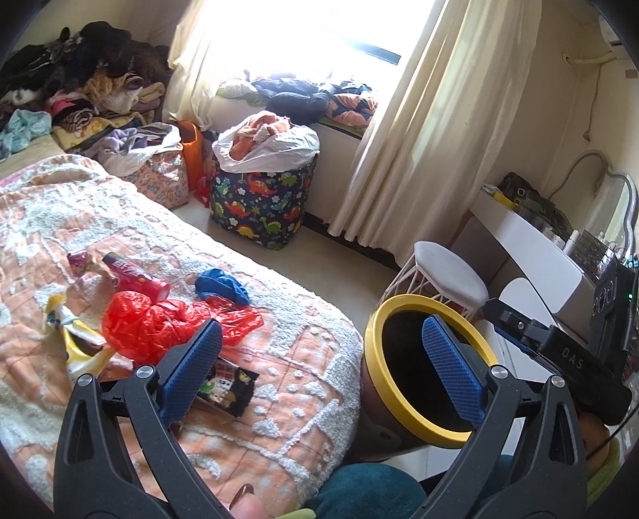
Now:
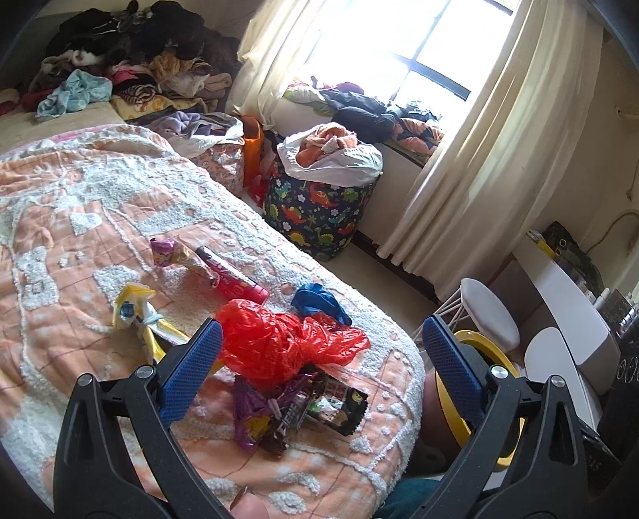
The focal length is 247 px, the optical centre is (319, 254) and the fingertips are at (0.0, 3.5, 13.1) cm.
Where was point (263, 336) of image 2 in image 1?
[136, 320]
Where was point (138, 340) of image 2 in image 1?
[64, 341]
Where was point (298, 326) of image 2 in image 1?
[178, 310]
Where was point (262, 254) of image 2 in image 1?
[169, 250]
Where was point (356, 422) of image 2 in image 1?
[246, 403]
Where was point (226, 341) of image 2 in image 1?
[111, 329]
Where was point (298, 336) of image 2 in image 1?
[177, 319]
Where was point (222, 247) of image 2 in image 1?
[131, 250]
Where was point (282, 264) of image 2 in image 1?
[187, 256]
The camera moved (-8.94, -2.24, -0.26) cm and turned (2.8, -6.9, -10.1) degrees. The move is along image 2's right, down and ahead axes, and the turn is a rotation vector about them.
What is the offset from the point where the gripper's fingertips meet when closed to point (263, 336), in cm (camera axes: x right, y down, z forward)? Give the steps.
In image 1: (136, 320)
Lens distortion: too large to triangulate
Estimated depth: about 16.0 cm
Right of the camera: about -3.8 cm
Down from the camera: about 5.7 cm
From the fingertips = (right, down, depth) - fingertips = (-3.8, 5.7, 16.0) - (0.0, 3.5, 13.1) = (-3.8, 2.2, 2.9) cm
Is that point where the fingertips would close? no
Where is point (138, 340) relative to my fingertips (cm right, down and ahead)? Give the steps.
In image 1: (64, 341)
Lens distortion: noticeable, but triangulation still works here
With the camera's turn undone = (64, 341) rotated by (-2.8, 6.9, 10.1) degrees = (105, 305)
Disparity in y = 305 - 340 = -35 px
Pixels from centre = 305 - 254 = 51 px
Depth = (focal length * move down - pixels from centre * move ahead) / disparity = (247 * (-2.24) - 51 * (-0.26)) / (-35) = (-553.28 - (-13.26)) / (-35) = -540.02 / (-35) = 15.4 cm
Right of the camera: about -15.0 cm
Down from the camera: about 7.1 cm
From the fingertips = (right, down, depth) - fingertips = (-15.0, 7.1, 15.4) - (0.0, 3.5, 13.1) = (-15.0, 3.6, 2.3) cm
Is that point where the fingertips would close? no
